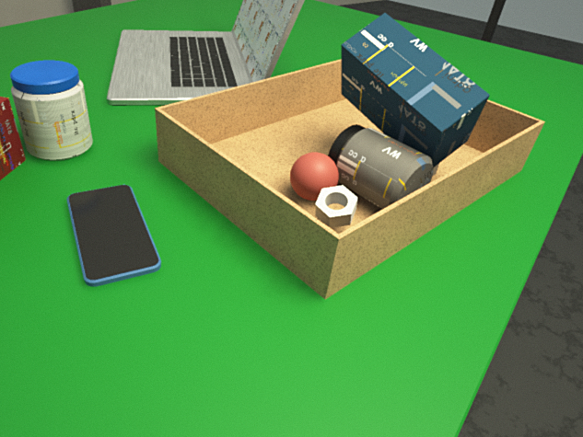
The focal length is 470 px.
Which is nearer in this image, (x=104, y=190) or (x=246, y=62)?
(x=104, y=190)

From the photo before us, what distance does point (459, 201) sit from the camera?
0.563 meters

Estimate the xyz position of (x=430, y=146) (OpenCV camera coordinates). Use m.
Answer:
(0.152, -0.079, 0.527)

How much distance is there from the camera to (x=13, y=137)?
21.19 inches

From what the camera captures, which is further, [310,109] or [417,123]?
[310,109]

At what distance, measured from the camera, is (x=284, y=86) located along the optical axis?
69.0 centimetres

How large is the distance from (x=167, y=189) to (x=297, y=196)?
6.17 inches

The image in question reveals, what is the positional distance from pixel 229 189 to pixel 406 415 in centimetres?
27.2

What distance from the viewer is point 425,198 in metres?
0.486

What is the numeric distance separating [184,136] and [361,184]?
0.687 ft

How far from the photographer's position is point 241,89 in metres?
0.634

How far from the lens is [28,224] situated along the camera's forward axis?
47.7 cm

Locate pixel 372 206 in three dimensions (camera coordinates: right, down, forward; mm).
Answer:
(96, -14, 567)

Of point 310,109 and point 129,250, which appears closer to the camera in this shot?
point 129,250

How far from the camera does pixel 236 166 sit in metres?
0.471

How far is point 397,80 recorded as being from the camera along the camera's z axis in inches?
20.33

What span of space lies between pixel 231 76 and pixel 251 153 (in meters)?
0.248
